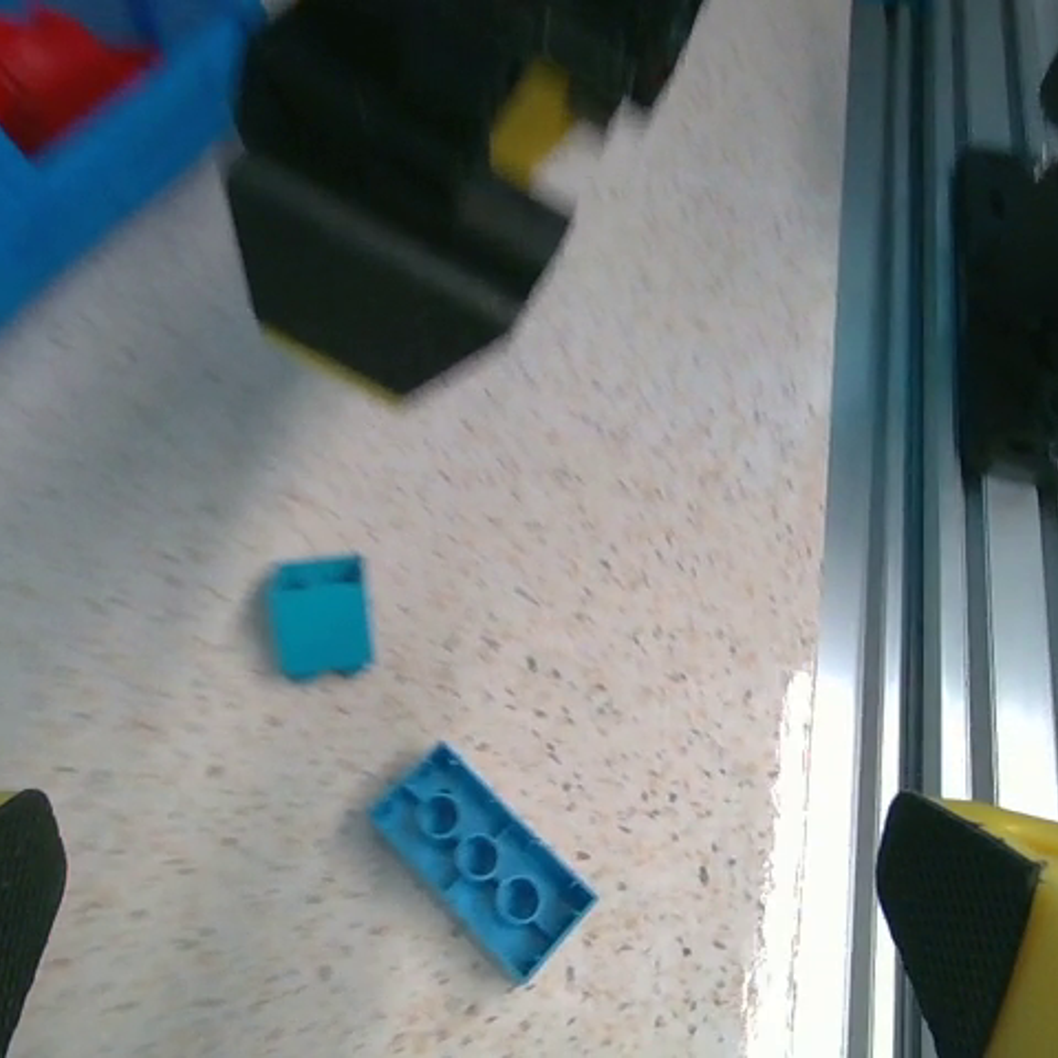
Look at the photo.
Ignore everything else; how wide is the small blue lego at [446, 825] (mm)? 31 mm.
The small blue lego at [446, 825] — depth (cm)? 25 cm.
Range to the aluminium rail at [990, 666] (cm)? 30 cm.
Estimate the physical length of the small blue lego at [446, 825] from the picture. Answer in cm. 6 cm.
